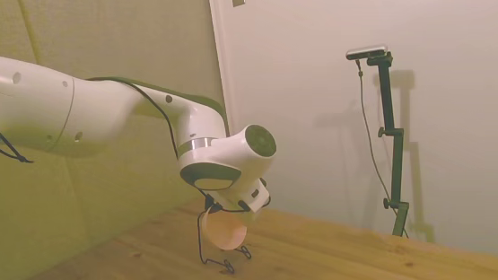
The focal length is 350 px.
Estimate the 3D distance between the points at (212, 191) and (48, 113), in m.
0.433
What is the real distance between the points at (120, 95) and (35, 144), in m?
0.131
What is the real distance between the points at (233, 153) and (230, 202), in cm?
20.5
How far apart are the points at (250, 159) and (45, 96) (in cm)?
32.5
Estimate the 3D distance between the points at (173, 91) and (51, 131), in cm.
24.0
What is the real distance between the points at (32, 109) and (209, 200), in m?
0.493
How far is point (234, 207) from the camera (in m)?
0.790
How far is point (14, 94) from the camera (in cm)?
40.0
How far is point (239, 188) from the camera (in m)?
0.709
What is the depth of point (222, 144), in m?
0.617
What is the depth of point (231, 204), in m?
0.788
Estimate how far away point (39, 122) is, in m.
0.421
